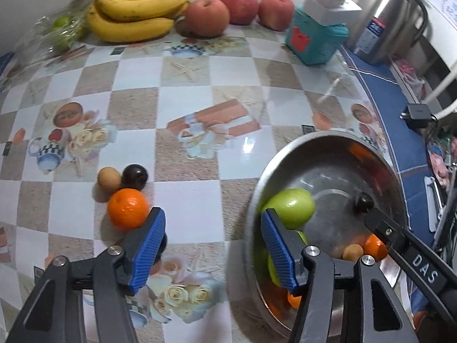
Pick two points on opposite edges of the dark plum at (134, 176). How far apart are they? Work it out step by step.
Physical size ≈ 2.6 cm
Opposite edges: (121, 175), (148, 178)
Size in pixels = √((148 − 121)² + (178 − 175)²) = 27 px
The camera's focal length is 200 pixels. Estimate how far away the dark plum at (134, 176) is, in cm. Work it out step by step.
Distance = focal length × physical size / size in pixels = 200 × 2.6 / 27 = 19.3 cm
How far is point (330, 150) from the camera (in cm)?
20.7
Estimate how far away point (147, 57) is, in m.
0.261
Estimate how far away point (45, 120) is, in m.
0.214
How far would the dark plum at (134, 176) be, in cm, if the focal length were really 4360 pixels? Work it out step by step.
Distance = focal length × physical size / size in pixels = 4360 × 2.6 / 27 = 419.9 cm
